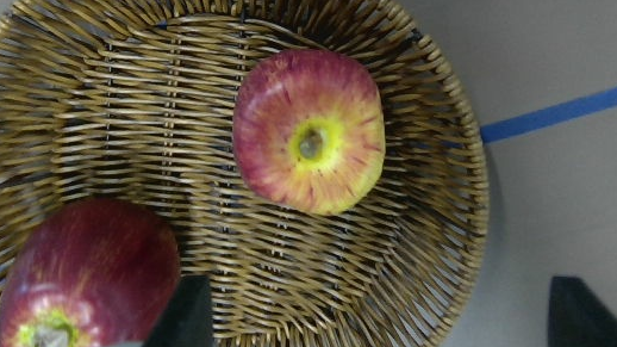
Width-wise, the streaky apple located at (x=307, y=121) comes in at 6 centimeters.
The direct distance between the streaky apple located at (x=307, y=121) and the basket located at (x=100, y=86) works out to 12 centimeters.
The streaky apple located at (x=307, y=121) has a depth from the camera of 21 centimeters.
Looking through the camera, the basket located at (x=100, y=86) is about 27 centimeters away.
